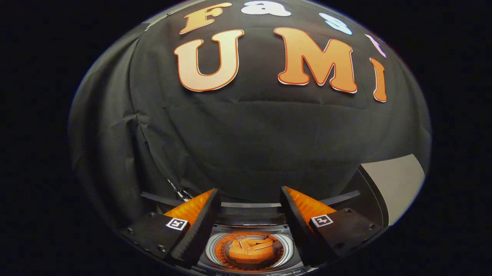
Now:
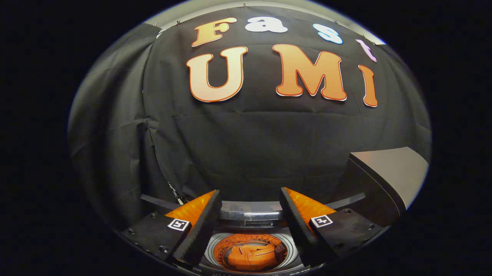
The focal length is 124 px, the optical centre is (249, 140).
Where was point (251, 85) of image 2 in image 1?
[249, 72]
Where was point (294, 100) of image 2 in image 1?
[299, 89]
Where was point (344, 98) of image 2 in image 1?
[354, 90]
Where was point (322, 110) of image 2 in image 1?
[329, 101]
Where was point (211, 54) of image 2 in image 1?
[201, 39]
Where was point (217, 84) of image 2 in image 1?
[208, 71]
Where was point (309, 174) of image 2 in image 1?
[310, 167]
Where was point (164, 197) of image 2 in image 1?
[163, 193]
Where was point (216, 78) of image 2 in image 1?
[208, 64]
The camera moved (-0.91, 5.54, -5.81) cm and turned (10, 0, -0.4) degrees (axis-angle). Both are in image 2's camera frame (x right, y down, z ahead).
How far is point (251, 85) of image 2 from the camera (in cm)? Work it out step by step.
Same point in image 1: (249, 72)
Lens distortion: too large to triangulate
Estimated depth ≈ 49.4 cm
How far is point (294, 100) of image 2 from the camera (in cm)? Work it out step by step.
Same point in image 1: (299, 89)
Lens distortion: too large to triangulate
Estimated depth ≈ 49.8 cm
